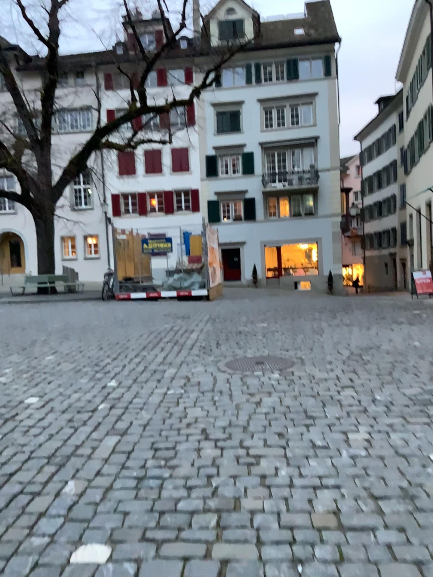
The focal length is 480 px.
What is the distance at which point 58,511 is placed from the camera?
248 centimetres

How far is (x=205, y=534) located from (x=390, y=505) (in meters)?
0.96

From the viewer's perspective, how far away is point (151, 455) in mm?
3123

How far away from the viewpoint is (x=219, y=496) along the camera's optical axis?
2576 mm

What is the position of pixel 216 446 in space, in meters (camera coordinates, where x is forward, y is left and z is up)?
(3.23, -0.01, -1.10)

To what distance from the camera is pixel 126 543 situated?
7.07 feet

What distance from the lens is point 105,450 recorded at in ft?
10.5

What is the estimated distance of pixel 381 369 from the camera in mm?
4898

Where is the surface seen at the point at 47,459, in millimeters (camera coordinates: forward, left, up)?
(3098, 1080, -1141)

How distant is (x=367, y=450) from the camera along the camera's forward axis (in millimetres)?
3068

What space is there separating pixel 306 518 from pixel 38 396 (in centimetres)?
295

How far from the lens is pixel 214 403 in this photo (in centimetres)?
414

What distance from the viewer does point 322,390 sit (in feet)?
14.3

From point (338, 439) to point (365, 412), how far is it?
1.93 ft

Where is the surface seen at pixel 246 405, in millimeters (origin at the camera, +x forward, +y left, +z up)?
(4039, -254, -1035)
